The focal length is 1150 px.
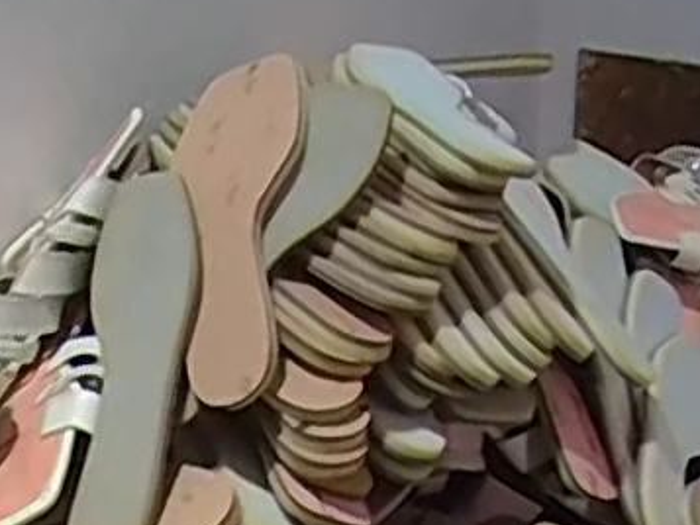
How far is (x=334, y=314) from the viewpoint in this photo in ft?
2.138

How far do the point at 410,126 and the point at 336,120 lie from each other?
0.053 m

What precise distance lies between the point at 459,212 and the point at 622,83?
1.868 ft

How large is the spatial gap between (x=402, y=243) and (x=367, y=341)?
0.063 m

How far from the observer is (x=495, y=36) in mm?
1216

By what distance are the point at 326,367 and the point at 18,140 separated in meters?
0.290

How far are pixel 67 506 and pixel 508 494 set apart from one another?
0.298m

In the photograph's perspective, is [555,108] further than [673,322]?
Yes

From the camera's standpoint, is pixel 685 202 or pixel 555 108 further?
pixel 555 108

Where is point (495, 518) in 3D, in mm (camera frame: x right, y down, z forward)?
(99, 175, 783)

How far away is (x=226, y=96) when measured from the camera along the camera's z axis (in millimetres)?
725

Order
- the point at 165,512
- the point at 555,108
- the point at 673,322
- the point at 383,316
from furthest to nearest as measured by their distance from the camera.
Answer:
the point at 555,108
the point at 673,322
the point at 383,316
the point at 165,512

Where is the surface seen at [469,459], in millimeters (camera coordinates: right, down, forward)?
(78, 129, 746)

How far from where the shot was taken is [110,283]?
2.281 feet

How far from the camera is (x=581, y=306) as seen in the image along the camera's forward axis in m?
0.744

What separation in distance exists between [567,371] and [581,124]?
581mm

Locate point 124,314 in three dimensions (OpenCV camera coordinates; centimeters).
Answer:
(-13.0, 3.0, 67.4)

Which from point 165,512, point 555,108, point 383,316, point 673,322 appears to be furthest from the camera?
point 555,108

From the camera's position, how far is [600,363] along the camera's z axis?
0.736 metres

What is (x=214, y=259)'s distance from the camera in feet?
2.149

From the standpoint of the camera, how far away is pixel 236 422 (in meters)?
0.667

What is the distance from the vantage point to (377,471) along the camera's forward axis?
67.0 cm
